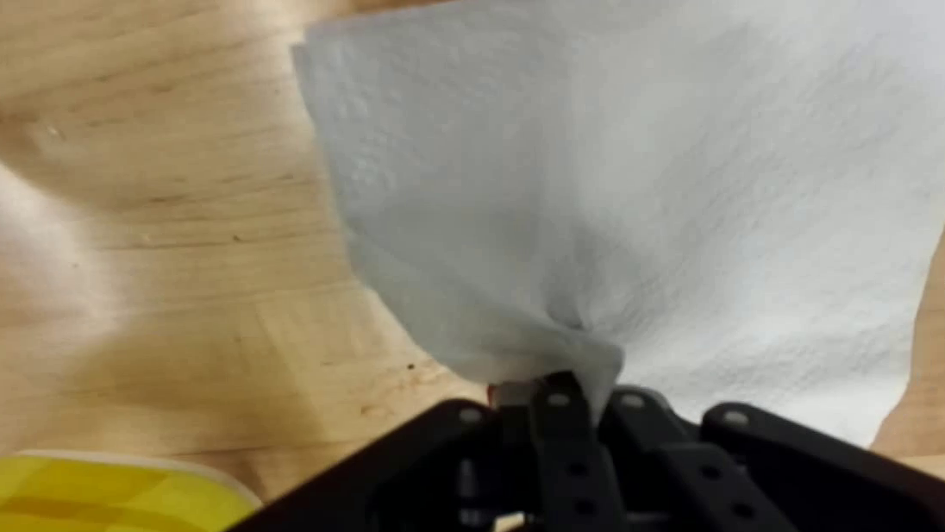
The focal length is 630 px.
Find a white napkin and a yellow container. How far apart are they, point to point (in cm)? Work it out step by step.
White napkin: at (644, 175), depth ≈ 14.7 cm
Yellow container: at (89, 516), depth ≈ 16.7 cm
Offset in the image plane ≈ 16.4 cm
Depth offset = 16.7 - 14.7 = 2.0 cm
Total distance = √(offset in the image plane² + depth offset²) = √(16.4² + 2.0²) = 16.5 cm
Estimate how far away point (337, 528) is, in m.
0.091
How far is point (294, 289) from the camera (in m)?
0.172
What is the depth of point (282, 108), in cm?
15.1
